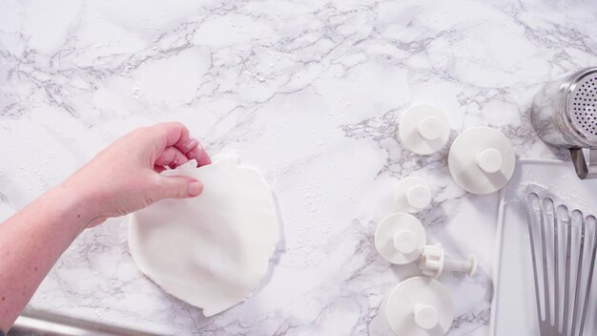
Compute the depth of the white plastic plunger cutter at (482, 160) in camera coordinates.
Its depth is about 79.2 centimetres.
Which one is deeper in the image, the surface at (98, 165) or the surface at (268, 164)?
The surface at (268, 164) is further away.
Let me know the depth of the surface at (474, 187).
Its depth is about 82.3 centimetres.
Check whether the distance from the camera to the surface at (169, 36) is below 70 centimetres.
No.
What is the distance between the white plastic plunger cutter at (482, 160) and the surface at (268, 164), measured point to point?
About 22.1 centimetres apart.
